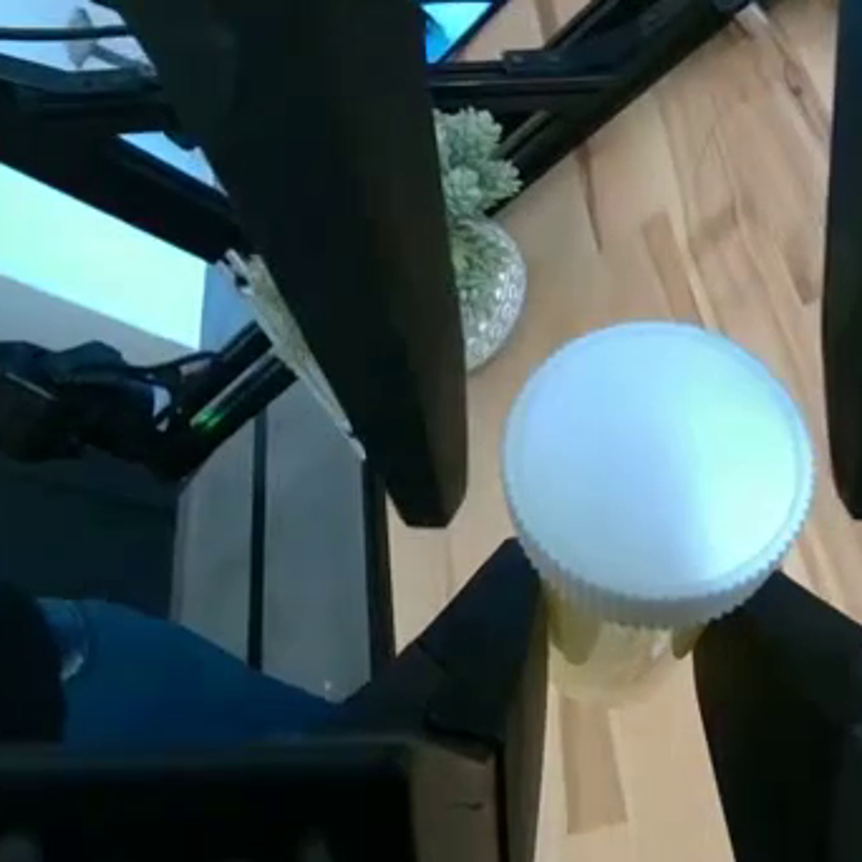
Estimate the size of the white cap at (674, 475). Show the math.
True span: about 2.6 cm
Endpoints: (505, 475), (812, 475)
Apparent span = 812 - 505 = 307 px
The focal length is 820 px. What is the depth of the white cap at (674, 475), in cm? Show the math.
Distance from the camera = focal length * true span / apparent span = 820 * 2.6 / 307 = 6.9 cm
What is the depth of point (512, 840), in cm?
7.0
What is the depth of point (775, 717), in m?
0.07
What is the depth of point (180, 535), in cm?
246.3
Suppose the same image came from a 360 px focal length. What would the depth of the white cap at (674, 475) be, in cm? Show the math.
Distance from the camera = focal length * true span / apparent span = 360 * 2.6 / 307 = 3.0 cm
